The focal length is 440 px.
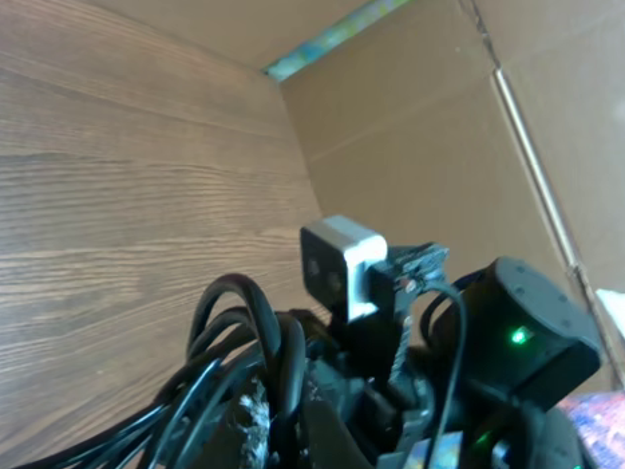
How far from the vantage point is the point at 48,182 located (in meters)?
0.480

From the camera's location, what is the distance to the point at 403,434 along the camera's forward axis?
0.631ft

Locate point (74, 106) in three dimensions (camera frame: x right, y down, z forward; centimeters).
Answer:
(-30.6, -16.4, 54.1)

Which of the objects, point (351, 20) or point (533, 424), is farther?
point (351, 20)

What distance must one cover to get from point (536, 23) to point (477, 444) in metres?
0.773

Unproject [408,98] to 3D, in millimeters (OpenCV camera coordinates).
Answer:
(195, -276, 894)

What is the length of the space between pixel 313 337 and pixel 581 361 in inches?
5.61

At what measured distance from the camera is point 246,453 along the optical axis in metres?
0.062

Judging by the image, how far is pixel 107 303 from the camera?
19.44 inches

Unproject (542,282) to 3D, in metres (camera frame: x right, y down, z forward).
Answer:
(0.133, 0.028, 0.258)

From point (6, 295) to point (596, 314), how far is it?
866 mm

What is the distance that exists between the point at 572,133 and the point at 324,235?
72.8 centimetres

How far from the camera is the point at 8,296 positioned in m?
0.408

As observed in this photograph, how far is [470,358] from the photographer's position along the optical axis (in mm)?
248

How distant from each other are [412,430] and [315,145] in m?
0.867

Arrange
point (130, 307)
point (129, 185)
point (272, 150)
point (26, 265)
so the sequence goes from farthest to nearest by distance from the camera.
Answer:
point (272, 150), point (129, 185), point (130, 307), point (26, 265)

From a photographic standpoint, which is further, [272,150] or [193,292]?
[272,150]

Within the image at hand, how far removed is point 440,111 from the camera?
865 mm

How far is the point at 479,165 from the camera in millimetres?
837

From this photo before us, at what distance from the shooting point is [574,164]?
0.763 meters

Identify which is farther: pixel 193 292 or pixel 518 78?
pixel 518 78

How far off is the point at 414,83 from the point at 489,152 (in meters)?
0.204

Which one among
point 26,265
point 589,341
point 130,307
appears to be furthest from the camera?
point 130,307
